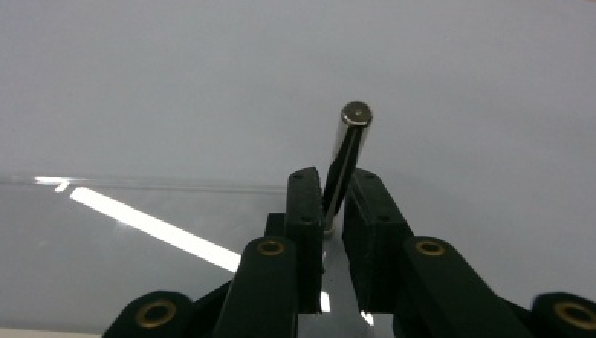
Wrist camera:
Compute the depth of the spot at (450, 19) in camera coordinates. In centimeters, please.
17.6 cm

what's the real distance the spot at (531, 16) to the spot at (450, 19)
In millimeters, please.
45 mm

